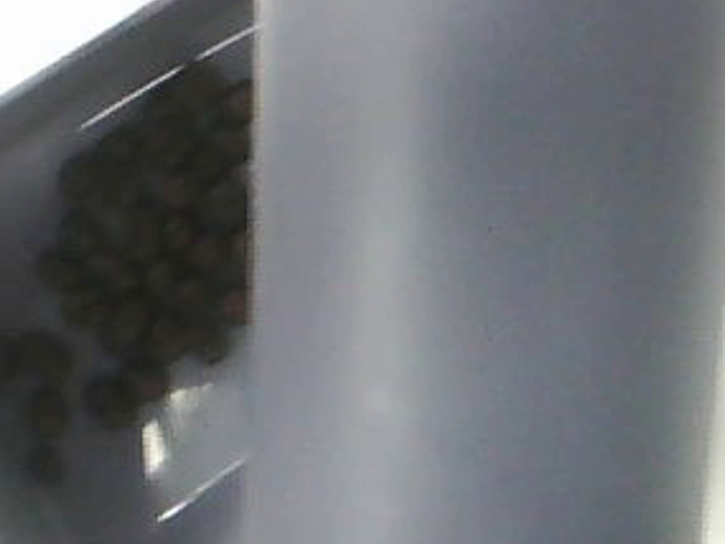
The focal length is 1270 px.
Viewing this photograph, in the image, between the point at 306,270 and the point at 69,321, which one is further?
the point at 69,321

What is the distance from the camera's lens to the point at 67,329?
0.264 m

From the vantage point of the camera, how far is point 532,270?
2.93 inches

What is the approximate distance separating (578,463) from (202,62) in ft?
0.634

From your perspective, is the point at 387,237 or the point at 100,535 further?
the point at 100,535

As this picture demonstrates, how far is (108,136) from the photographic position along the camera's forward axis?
262 millimetres

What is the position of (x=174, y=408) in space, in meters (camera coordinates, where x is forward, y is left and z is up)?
(0.258, 0.038, -0.027)

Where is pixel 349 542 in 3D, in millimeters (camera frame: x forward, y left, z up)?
(79, 1, -17)

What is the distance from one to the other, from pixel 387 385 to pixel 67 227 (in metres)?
0.197

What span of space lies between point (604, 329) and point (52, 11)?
0.688 ft

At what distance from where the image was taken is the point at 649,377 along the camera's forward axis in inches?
3.08

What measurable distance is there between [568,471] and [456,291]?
1.3 cm

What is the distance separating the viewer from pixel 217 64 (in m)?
0.256

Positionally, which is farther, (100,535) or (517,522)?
(100,535)

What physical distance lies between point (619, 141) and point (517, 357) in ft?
0.046

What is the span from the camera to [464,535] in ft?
0.251

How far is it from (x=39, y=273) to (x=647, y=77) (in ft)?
0.684

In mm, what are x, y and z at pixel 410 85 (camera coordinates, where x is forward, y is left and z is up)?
(74, -3, 11)

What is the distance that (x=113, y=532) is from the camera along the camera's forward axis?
0.262 meters

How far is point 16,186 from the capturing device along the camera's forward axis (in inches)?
10.46

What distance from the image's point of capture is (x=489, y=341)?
7.5cm
